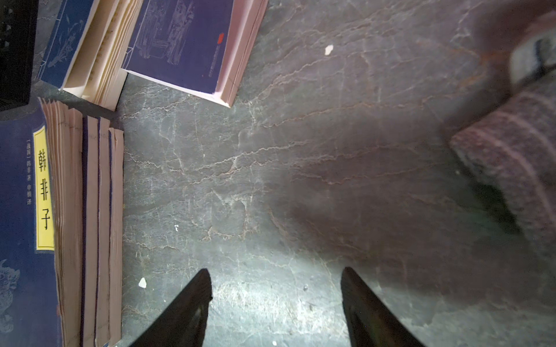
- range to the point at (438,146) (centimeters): 12.1
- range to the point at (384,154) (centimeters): 13.0
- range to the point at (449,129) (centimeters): 12.0
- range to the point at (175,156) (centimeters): 18.3
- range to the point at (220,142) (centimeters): 16.9
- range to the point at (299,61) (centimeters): 15.4
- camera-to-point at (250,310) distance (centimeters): 14.7
